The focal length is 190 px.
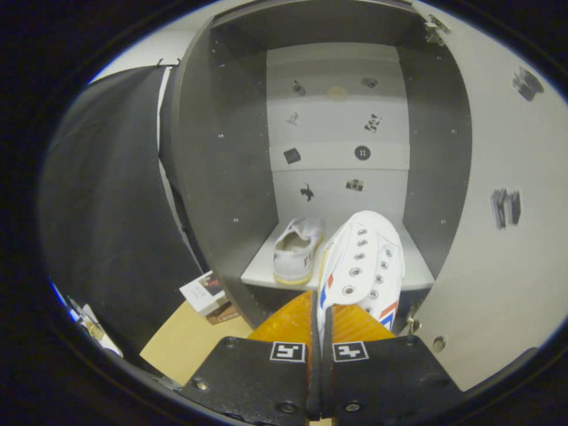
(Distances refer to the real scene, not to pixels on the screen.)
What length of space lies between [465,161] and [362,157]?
10.96 inches

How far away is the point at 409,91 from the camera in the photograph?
0.292 m

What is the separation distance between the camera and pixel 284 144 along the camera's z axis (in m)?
0.467

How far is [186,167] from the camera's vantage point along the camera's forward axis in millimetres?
227

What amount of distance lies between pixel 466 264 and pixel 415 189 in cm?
25.2

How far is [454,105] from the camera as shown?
145 mm

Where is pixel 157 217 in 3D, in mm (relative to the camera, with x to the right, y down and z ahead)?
(-724, 19, 926)

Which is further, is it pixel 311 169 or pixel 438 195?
pixel 311 169

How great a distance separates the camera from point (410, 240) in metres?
0.367

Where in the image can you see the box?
[206, 292]

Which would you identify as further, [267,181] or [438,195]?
[267,181]

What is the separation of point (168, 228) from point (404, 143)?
118.5 cm

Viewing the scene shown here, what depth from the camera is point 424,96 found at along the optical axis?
230 millimetres

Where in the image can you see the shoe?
(363, 269)

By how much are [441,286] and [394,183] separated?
1.017 feet

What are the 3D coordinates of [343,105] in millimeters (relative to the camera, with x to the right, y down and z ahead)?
(128, -301, 382)

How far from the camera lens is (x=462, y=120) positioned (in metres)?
0.141

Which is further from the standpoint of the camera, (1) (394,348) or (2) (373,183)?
(2) (373,183)

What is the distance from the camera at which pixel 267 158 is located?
47.6 cm

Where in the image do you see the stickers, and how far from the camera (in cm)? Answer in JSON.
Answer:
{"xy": [362, 152], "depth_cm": 41.8}
